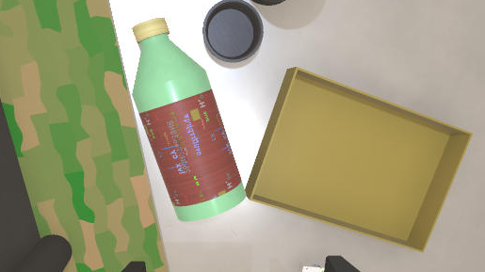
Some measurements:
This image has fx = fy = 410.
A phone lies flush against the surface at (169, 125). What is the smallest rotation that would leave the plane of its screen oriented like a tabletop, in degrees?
19

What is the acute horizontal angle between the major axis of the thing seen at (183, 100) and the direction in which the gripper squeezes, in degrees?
73

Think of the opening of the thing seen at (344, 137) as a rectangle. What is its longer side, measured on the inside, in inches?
7.7

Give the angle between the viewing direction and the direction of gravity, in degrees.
12

